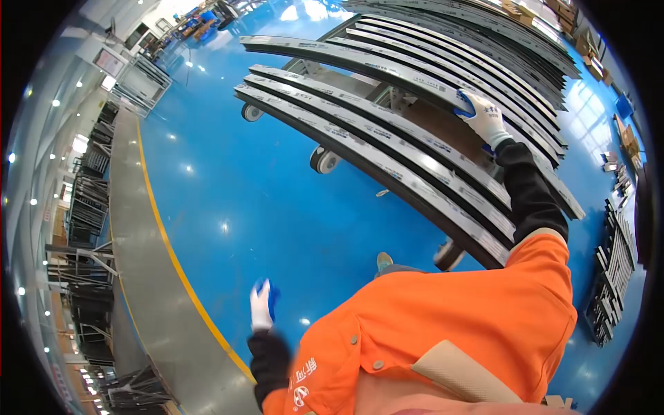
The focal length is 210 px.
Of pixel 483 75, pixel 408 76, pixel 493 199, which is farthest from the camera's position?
pixel 483 75

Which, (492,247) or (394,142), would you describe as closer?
(492,247)

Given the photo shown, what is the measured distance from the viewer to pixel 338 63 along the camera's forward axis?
43.4cm

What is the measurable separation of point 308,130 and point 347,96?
0.554ft

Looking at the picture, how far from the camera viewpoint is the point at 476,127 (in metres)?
0.339

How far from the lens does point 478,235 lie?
16.26 inches

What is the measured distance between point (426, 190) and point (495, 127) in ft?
0.755

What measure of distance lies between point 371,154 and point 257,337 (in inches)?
21.49

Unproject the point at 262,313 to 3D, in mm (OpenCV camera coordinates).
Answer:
(-164, 238, 459)

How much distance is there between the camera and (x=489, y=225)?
0.406 metres

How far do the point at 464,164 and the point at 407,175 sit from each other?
0.161 meters

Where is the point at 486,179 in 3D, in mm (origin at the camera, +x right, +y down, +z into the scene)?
(404, -95, 427)

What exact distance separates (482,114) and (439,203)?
23.6 centimetres

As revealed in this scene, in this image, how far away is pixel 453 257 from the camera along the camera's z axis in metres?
0.479

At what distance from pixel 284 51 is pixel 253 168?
4.953 ft

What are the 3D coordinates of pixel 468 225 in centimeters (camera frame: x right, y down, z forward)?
(33.2, 2.2, 42.5)

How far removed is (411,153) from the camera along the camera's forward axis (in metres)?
0.498

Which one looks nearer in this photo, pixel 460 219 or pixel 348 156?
pixel 460 219

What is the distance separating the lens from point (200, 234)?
79.22 inches

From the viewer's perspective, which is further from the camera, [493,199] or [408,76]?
[493,199]

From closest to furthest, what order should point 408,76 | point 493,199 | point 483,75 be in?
point 408,76, point 493,199, point 483,75

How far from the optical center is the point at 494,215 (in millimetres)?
401

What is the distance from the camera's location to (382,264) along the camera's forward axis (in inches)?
49.78
